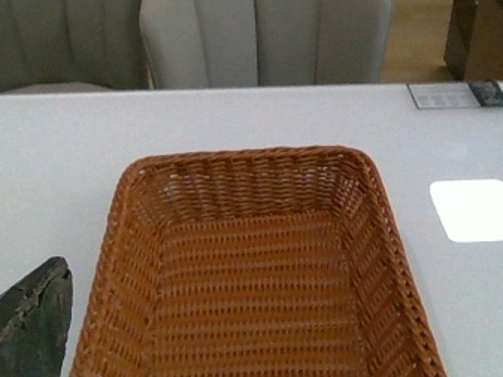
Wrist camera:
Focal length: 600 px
Along where the gripper points, the separation between its tips and the basket located at <257, 352> is 244 millimetres.
Measured sideways from the fingers, the position of the basket located at <257, 352> is 18 millimetres left.
